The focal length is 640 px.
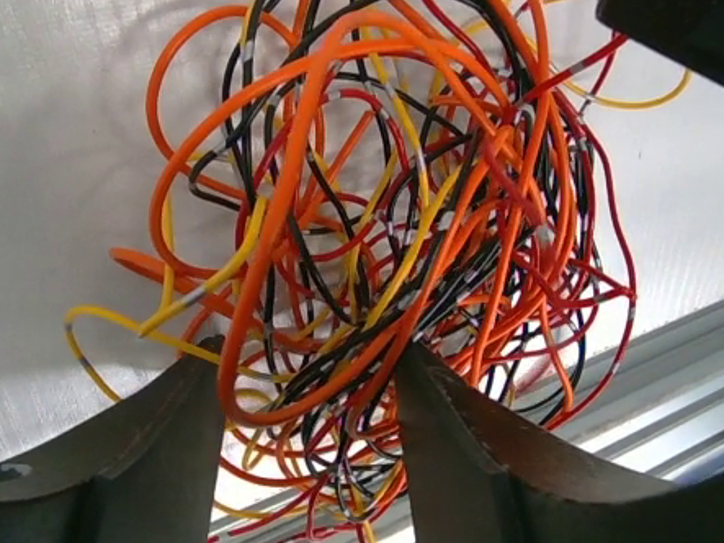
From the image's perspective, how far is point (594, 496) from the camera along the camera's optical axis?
6.1 centimetres

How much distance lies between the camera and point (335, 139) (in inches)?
5.61

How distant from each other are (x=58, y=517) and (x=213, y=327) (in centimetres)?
9.1

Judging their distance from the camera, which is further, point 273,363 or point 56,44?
point 273,363

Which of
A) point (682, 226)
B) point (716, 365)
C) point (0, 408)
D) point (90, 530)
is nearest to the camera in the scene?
point (90, 530)

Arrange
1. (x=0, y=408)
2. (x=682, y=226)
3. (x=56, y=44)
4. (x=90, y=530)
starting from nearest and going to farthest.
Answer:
(x=90, y=530) → (x=56, y=44) → (x=0, y=408) → (x=682, y=226)

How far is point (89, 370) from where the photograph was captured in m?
0.132

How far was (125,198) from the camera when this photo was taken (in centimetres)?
12.4

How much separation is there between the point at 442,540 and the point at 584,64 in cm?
8.8

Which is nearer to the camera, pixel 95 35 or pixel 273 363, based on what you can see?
pixel 95 35

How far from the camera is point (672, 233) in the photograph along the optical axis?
0.220 metres

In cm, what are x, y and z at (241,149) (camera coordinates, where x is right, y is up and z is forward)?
(-2.2, 2.3, 11.8)

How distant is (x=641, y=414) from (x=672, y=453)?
48 millimetres

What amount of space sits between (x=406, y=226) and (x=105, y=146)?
67 mm

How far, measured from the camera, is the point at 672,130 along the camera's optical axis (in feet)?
0.649

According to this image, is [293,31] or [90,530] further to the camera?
[293,31]

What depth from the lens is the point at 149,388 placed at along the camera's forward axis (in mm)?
108

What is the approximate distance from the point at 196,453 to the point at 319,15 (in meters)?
0.086

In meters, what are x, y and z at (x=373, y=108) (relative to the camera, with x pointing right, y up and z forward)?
(0.002, 0.035, 0.139)

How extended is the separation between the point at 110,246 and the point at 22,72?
0.119 feet

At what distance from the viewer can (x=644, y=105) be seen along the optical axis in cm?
18.2

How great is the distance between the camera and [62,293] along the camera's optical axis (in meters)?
0.126

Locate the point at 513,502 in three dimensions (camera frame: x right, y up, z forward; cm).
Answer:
(1.5, -2.3, 6.4)
